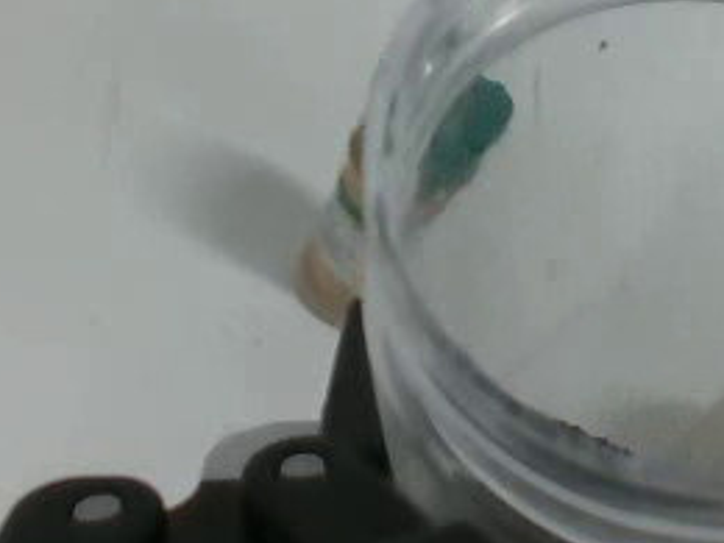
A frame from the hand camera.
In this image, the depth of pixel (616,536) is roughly 0.146 m.
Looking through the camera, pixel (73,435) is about 0.477 m away.
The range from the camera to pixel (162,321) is 0.501 m.
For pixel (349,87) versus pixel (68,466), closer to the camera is pixel (68,466).
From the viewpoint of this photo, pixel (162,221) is 0.518 m away.
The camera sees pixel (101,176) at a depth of 0.521 m.
